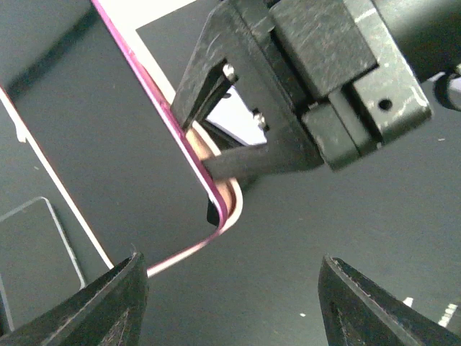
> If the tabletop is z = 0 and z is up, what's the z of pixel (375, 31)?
25.2cm
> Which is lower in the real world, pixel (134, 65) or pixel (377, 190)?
Pixel (377, 190)
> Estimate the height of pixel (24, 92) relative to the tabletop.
21.1cm
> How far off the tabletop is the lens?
28.8cm
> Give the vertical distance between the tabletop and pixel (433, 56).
23.6cm
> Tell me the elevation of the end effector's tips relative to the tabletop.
19.1cm
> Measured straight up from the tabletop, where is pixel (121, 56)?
22.3cm
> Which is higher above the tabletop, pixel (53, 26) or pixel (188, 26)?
Pixel (53, 26)
